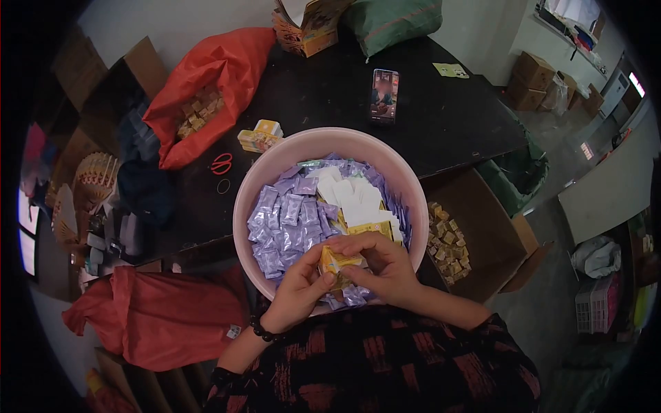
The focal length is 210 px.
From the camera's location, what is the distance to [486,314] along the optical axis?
284 millimetres

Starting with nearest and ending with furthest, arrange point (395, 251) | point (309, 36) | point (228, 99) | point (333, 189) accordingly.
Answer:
point (395, 251) → point (333, 189) → point (228, 99) → point (309, 36)

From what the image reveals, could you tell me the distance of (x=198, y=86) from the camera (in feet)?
1.706

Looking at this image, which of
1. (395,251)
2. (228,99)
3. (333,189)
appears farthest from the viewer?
(228,99)

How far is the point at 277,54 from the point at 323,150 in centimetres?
77.4

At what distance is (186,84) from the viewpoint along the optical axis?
1.476 ft

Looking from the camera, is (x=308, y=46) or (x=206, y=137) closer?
(x=206, y=137)

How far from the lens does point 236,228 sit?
35.6 cm

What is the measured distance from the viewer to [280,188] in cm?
39.2

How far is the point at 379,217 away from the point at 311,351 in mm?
247

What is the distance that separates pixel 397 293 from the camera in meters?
0.248

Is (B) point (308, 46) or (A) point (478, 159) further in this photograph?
(B) point (308, 46)

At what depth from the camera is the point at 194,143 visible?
0.551m

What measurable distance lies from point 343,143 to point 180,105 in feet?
2.102

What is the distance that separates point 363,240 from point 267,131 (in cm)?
44.8

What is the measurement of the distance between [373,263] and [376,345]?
0.118 metres

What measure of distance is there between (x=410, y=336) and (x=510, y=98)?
1.871 metres

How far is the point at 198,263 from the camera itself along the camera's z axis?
41.19 inches

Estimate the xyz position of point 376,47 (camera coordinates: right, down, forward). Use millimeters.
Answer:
(122, -611, 647)

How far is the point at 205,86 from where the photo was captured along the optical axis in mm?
614

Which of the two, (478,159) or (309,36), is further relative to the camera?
(309,36)

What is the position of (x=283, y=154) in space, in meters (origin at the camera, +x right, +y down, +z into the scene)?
(-0.118, -0.097, 0.386)

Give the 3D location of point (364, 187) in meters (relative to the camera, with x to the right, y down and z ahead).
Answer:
(0.034, -0.032, 0.372)
